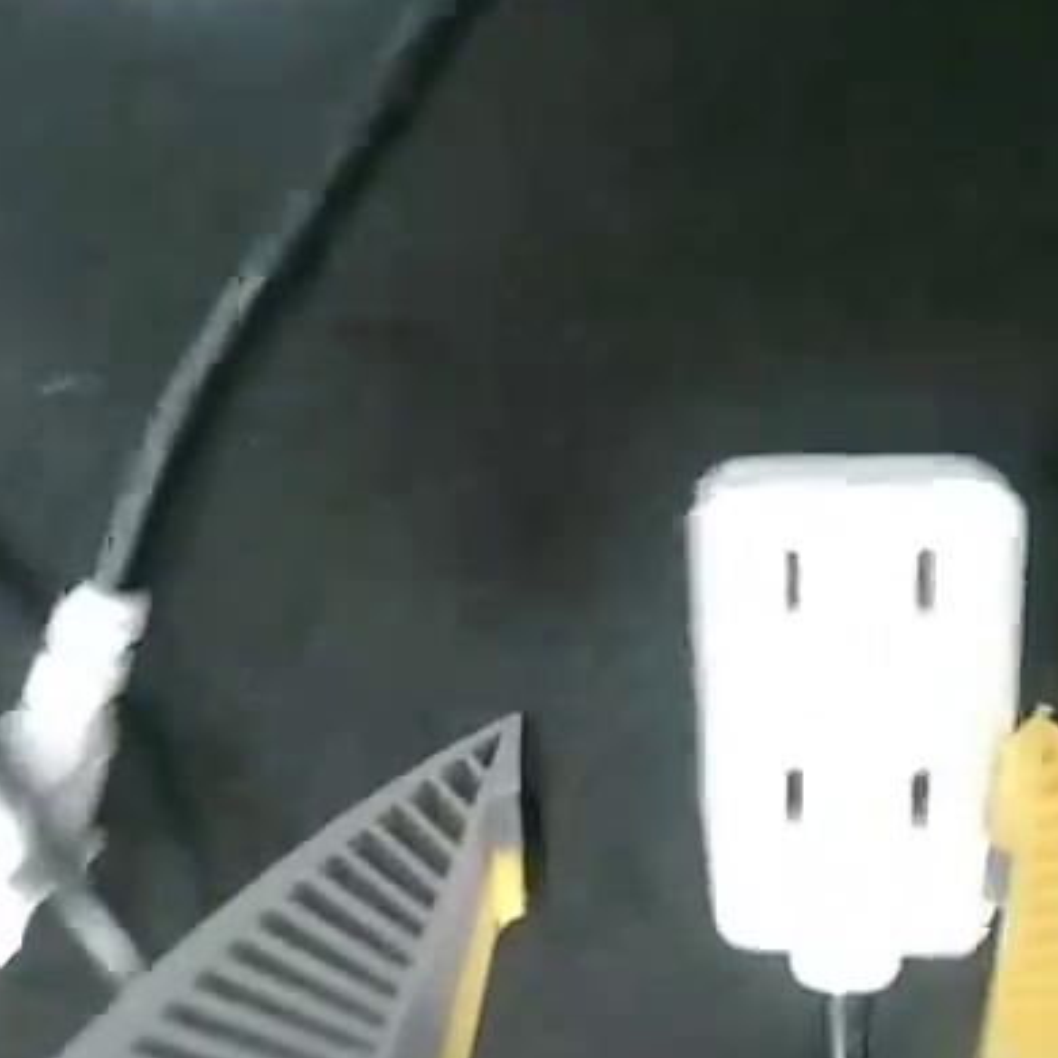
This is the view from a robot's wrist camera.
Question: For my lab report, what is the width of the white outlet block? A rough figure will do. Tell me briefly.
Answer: About 29 mm, judging by the image.

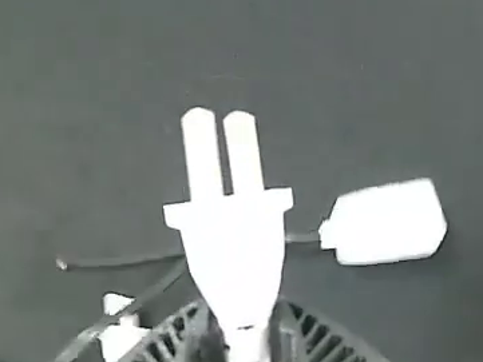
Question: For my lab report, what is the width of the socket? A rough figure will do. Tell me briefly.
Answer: About 37 mm, judging by the image.

